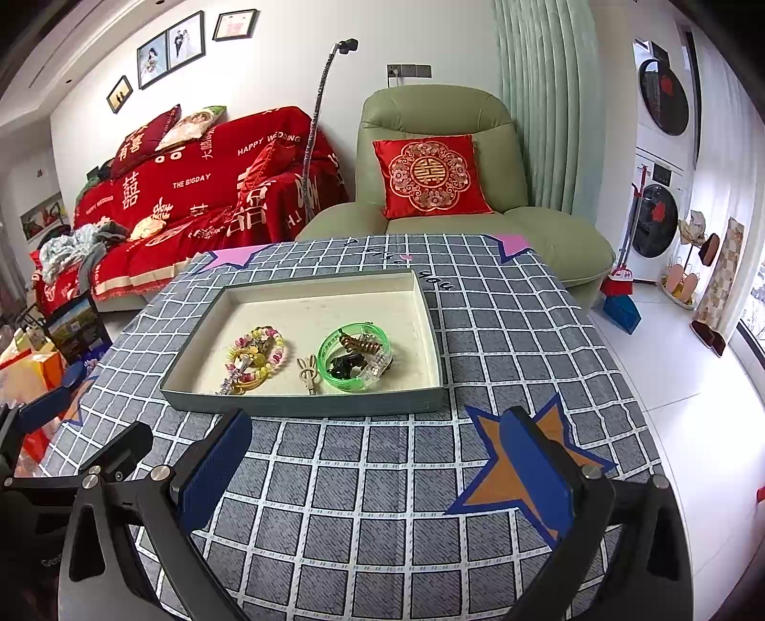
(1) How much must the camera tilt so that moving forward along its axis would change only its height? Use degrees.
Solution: 54
